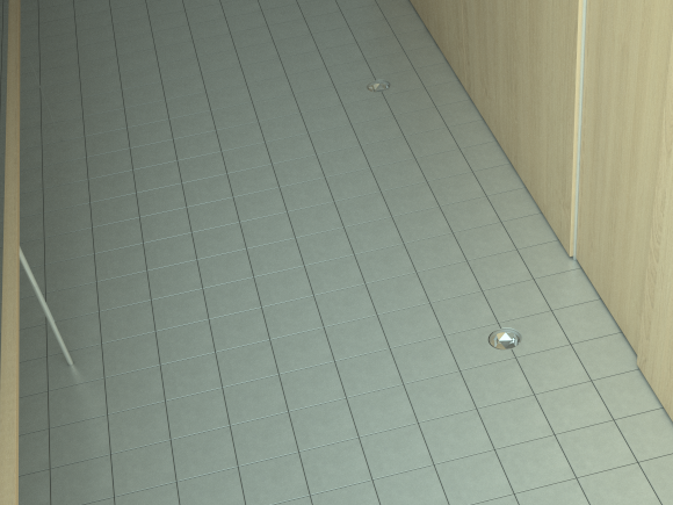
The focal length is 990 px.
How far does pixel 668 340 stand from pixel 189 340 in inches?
109

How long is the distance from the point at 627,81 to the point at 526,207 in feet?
5.93

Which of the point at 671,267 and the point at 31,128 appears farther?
the point at 31,128

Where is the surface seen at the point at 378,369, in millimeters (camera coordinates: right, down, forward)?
(229, 632, 5573)

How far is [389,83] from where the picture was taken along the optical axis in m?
8.34

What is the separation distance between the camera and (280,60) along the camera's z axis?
8893mm

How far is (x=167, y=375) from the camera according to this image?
579 centimetres

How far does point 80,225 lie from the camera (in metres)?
7.23

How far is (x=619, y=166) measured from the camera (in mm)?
5222

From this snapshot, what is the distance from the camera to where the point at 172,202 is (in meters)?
7.32

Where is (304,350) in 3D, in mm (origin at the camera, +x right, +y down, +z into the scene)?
(-188, 548, 5807)

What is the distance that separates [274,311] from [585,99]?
2.12 meters

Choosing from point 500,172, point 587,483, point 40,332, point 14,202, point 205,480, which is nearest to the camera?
point 587,483

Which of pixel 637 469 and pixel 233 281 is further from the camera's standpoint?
pixel 233 281

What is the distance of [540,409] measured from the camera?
16.8ft

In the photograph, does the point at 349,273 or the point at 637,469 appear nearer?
the point at 637,469

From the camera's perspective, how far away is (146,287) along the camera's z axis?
21.4ft

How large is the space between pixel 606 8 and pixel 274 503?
2832 mm

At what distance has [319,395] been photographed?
547 centimetres

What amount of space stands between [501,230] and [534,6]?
4.13ft

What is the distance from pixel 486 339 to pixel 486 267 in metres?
0.68

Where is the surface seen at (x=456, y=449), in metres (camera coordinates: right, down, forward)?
(0.60, 0.97, 4.97)

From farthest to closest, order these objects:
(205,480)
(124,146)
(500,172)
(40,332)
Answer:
1. (124,146)
2. (500,172)
3. (40,332)
4. (205,480)
